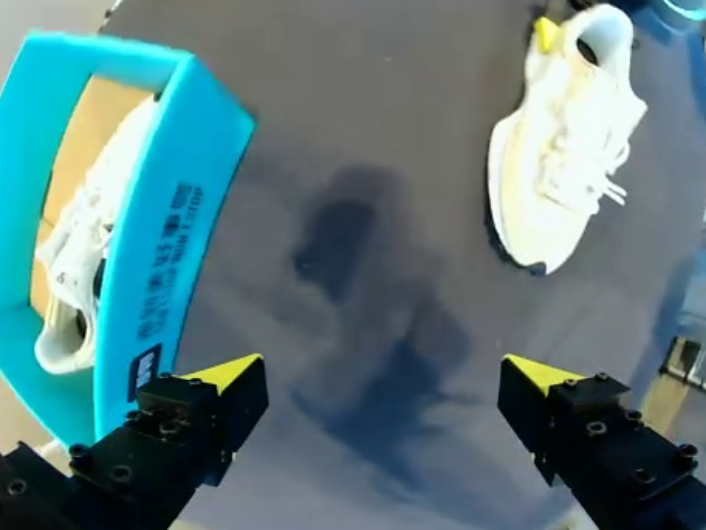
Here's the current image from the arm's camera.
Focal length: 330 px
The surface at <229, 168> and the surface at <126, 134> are 0.109 m apart.
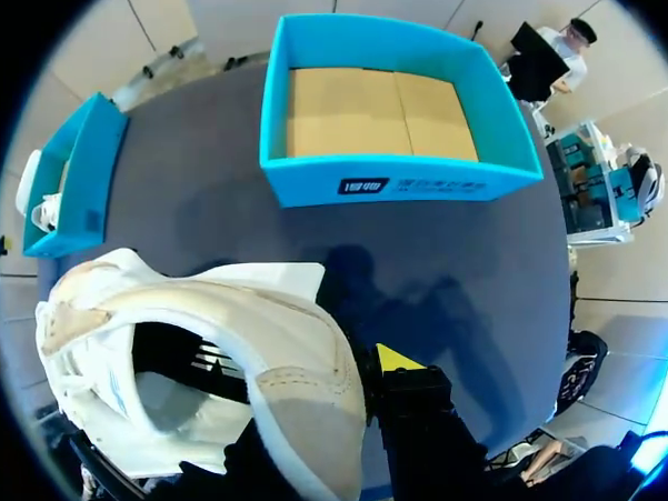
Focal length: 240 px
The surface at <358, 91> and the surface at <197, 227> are 0.362 m apart.
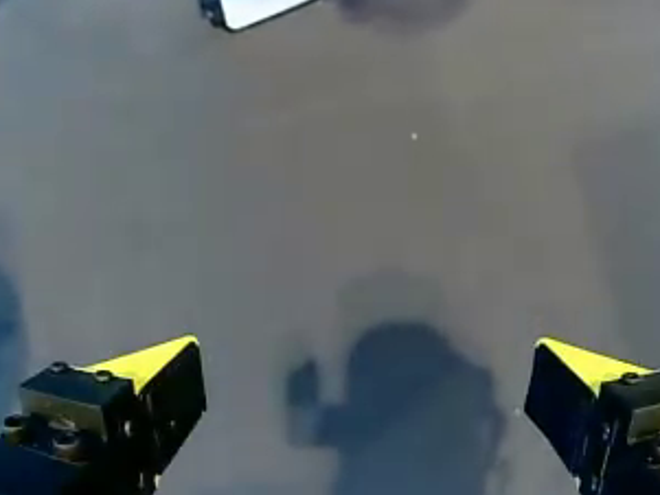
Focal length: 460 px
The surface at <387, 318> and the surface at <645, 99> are 0.248 m apart.
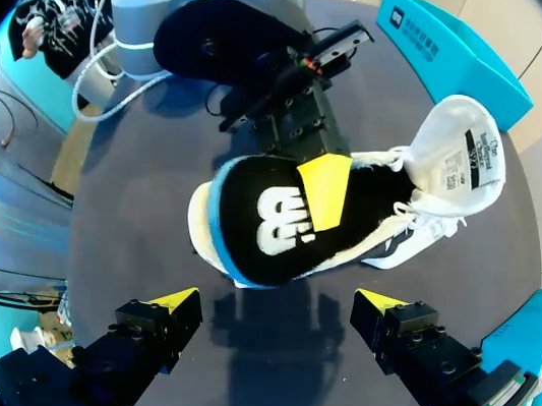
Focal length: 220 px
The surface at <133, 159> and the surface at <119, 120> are 0.116 m apart.
